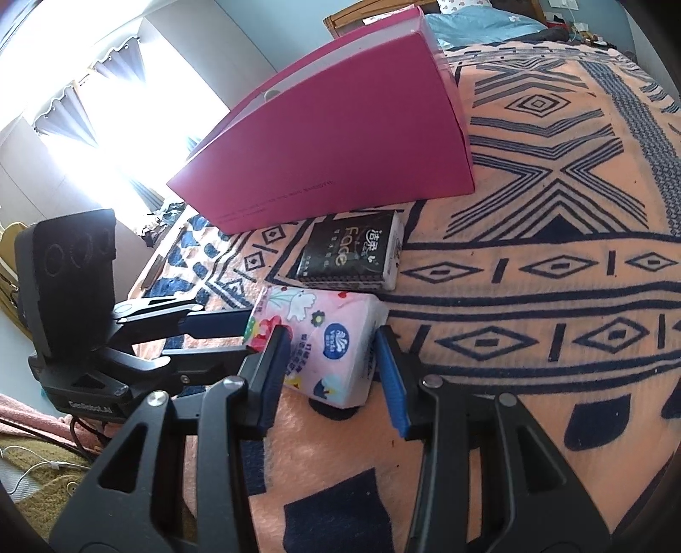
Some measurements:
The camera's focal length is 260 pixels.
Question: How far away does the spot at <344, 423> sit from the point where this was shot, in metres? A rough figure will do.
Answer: That's 0.11 metres.

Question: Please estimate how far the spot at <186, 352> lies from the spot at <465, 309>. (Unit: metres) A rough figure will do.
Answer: approx 0.14 metres

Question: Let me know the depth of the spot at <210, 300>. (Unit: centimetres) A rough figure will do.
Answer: Looks like 25 centimetres.

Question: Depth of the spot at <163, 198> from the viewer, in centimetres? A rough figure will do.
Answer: Estimated at 205 centimetres.

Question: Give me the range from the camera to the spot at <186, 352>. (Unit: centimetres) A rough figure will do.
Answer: 11 centimetres or so.

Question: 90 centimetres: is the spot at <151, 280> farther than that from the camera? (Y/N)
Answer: N

